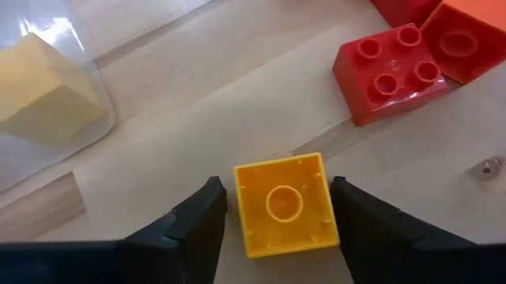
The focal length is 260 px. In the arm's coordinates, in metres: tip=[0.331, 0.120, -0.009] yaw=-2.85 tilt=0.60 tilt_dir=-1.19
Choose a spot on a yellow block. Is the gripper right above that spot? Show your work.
Yellow block: at (285, 204)
Going straight down, the gripper lands at: (278, 189)
Offset right in the image ~ 0.002 m
Offset up in the image ~ -0.007 m
Image right, in the arm's axes = (cos(yaw), sin(yaw)) = (cos(-2.85), sin(-2.85)) = (-0.958, -0.287)
Image up, in the arm's axes = (-sin(yaw), cos(yaw)) = (0.287, -0.958)
Move = offset right * image right + offset up * image up = 0.002 * (-0.958, -0.287) + (-0.007) * (0.287, -0.958) = (-0.004, 0.006) m
Target = tip + move = (0.331, 0.120) + (-0.004, 0.006) = (0.327, 0.126) m
Length of the move = sqrt((-0.004)**2 + 0.006**2) = 0.007 m
Lined up (within 0.02 m)? 0.007 < 0.02, so yes
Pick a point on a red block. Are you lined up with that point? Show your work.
Red block: at (389, 77)
Going straight down, the gripper lands at: (278, 189)
Offset right in the image ~ 0.042 m
Offset up in the image ~ 0.040 m
Image right, in the arm's axes = (cos(yaw), sin(yaw)) = (cos(-2.85), sin(-2.85)) = (-0.958, -0.287)
Image up, in the arm's axes = (-sin(yaw), cos(yaw)) = (0.287, -0.958)
Move = offset right * image right + offset up * image up = 0.042 * (-0.958, -0.287) + 0.040 * (0.287, -0.958) = (-0.029, -0.050) m
Target = tip + move = (0.331, 0.120) + (-0.029, -0.050) = (0.302, 0.070) m
Length of the move = sqrt((-0.029)**2 + (-0.050)**2) = 0.058 m
Lined up (within 0.02 m)? 0.058 >= 0.02, so no
